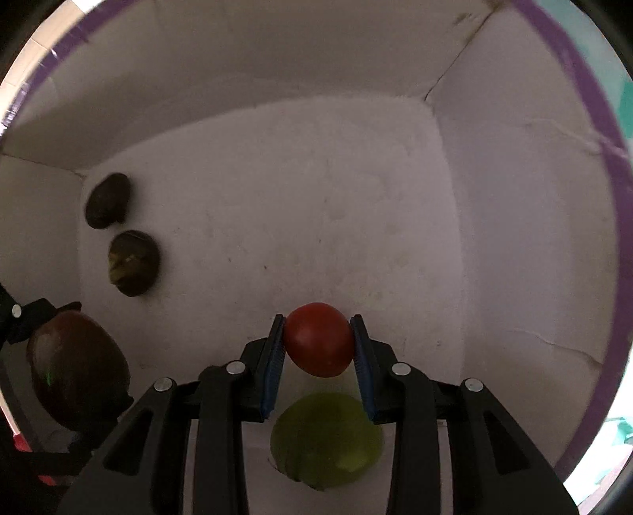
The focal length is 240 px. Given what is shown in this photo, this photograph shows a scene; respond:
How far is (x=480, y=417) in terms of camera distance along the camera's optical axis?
0.048m

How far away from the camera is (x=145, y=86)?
8.4 cm

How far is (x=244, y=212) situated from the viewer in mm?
143

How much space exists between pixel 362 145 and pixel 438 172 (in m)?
0.054

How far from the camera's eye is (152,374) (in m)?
0.149

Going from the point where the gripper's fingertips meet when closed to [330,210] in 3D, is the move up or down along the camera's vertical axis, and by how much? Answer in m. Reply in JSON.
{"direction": "up", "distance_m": 0.067}

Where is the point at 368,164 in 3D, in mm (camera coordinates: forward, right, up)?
(141, 31, 60)

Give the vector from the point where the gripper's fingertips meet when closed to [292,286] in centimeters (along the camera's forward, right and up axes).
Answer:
(1.7, -1.6, 2.1)

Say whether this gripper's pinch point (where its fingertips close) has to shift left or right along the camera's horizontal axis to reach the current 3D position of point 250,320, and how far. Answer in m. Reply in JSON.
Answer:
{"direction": "left", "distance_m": 0.043}

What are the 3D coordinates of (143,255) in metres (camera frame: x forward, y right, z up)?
(0.122, -0.107, 0.003)

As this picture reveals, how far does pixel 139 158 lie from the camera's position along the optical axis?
0.138 m

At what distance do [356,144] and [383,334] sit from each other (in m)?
0.122

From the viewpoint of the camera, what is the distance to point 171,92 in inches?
3.90

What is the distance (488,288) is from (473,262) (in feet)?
0.071

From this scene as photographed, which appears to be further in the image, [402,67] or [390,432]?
[390,432]

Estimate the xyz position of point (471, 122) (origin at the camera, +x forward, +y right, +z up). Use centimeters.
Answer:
(10.7, 9.2, 8.3)

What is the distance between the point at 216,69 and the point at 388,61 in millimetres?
97

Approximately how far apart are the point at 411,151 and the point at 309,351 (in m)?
0.133

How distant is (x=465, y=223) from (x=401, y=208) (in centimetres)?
4.7

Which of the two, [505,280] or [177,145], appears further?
[177,145]

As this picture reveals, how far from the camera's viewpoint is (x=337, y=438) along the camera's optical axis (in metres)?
0.099

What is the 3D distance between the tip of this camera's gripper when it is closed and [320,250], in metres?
0.045

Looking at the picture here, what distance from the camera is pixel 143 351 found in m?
0.149

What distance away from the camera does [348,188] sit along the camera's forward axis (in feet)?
0.467

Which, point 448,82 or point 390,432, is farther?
point 390,432
